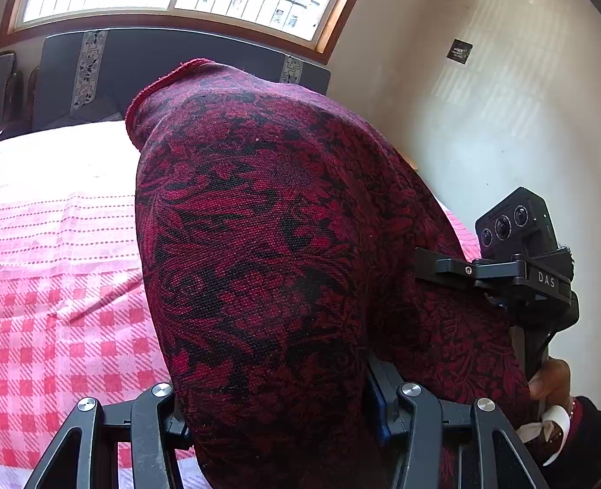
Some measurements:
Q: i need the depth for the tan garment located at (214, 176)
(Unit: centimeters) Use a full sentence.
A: This image doesn't seem to have a tan garment in it.
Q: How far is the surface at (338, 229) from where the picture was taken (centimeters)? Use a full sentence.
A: The range from the camera to the surface at (338, 229) is 8.4 centimeters.
